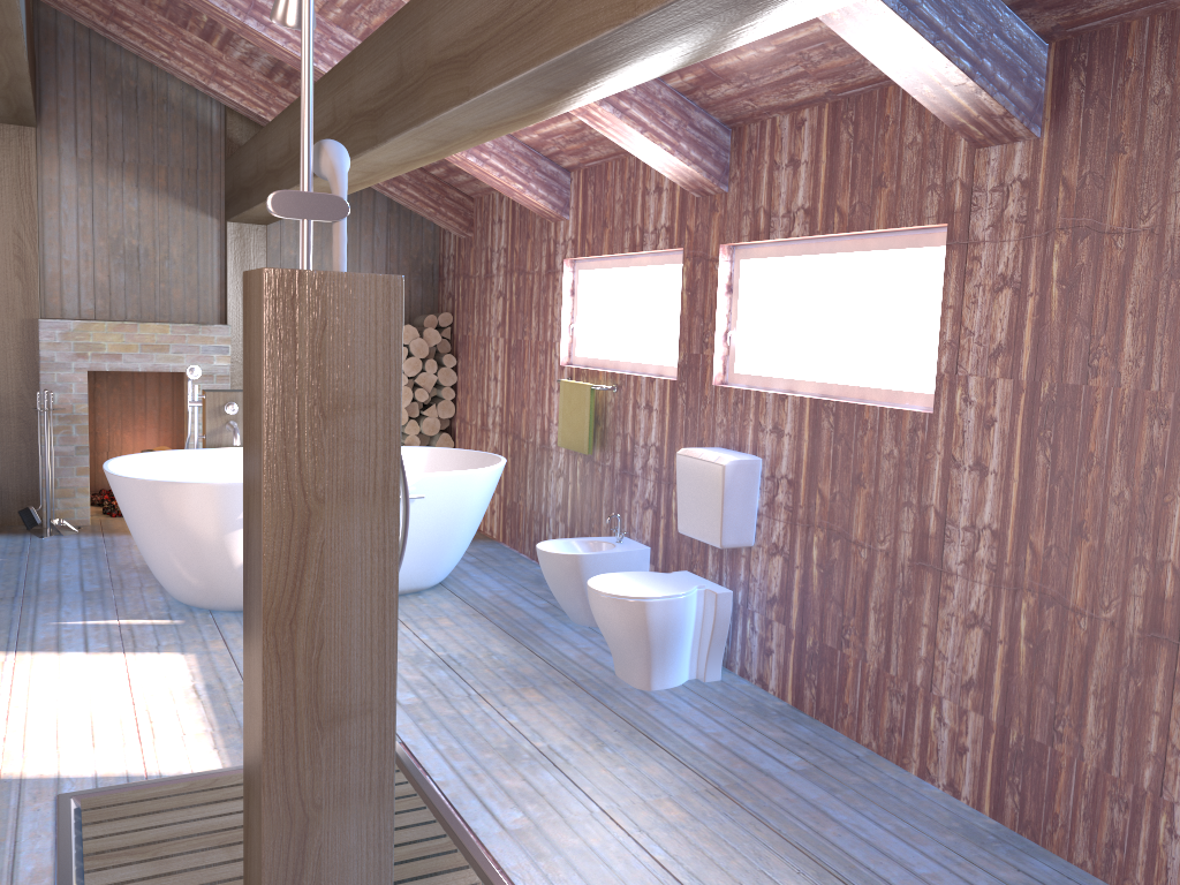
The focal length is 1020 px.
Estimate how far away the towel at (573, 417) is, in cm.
531.2
